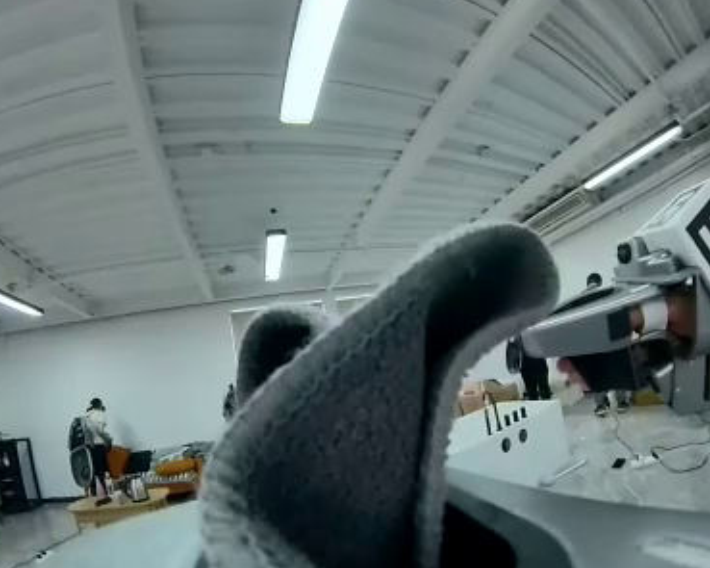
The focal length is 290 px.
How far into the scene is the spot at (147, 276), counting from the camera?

roughly 3.377 m

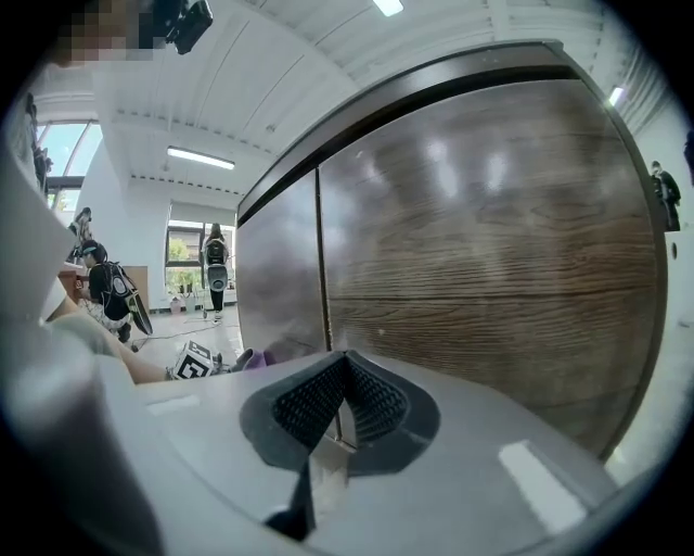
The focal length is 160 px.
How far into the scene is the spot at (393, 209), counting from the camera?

roughly 0.157 m

